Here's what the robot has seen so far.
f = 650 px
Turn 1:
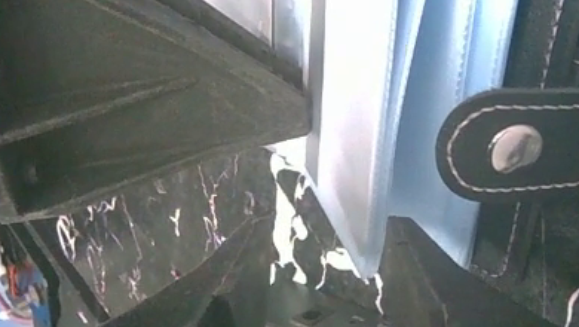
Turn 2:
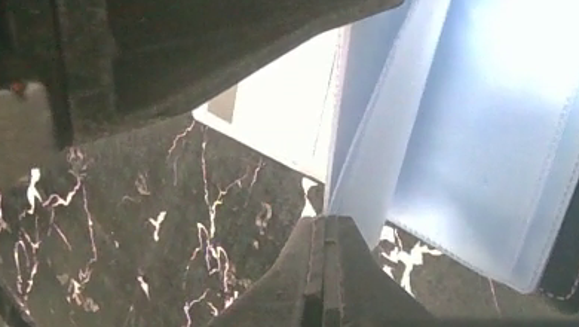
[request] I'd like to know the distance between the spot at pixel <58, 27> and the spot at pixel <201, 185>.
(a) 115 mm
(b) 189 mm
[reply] b
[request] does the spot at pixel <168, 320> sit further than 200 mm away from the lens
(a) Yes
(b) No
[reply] a
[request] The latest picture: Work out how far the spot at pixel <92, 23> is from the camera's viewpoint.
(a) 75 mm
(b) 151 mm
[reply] a
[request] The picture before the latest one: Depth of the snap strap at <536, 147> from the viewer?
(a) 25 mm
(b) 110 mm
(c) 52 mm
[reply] b
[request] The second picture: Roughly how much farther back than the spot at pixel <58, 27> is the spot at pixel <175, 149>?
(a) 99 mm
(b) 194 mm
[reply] b
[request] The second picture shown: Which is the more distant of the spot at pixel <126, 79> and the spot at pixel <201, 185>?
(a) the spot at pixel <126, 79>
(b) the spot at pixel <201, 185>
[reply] b
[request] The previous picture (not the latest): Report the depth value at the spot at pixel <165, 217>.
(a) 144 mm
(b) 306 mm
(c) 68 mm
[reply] b
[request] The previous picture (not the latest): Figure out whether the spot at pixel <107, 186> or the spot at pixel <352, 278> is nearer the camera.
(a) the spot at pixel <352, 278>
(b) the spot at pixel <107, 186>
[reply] b
